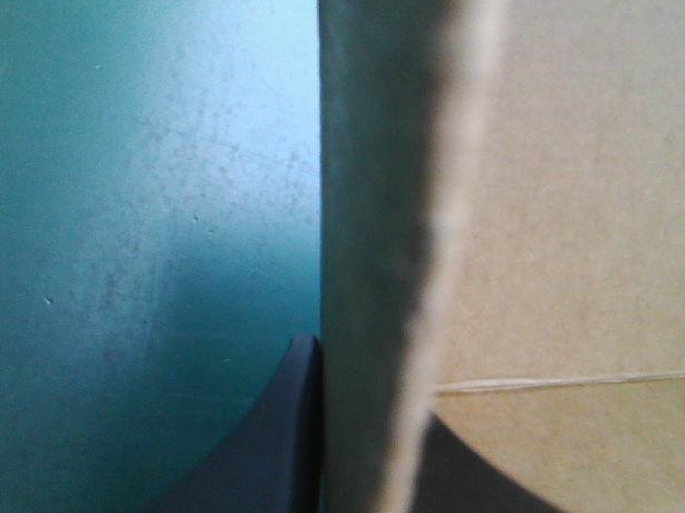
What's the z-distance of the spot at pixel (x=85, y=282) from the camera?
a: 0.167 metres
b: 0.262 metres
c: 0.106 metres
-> b
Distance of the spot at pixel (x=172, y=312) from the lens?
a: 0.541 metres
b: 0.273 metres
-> b
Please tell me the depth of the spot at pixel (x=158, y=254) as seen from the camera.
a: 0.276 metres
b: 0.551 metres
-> a
